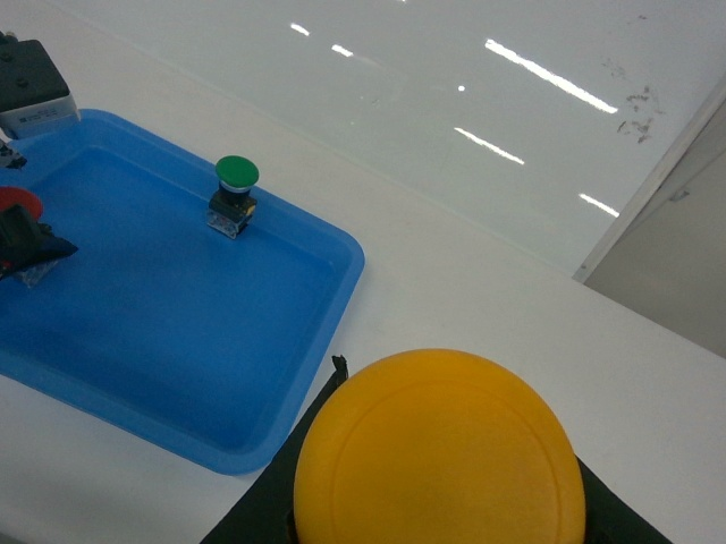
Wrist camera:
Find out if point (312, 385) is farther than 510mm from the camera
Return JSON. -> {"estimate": false}
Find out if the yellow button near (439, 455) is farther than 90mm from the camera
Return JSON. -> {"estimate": false}
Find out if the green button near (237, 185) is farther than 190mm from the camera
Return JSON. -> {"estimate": true}
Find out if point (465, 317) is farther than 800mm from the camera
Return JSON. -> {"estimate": false}
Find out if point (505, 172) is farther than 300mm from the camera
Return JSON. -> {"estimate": true}
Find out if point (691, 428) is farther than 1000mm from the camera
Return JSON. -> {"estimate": false}
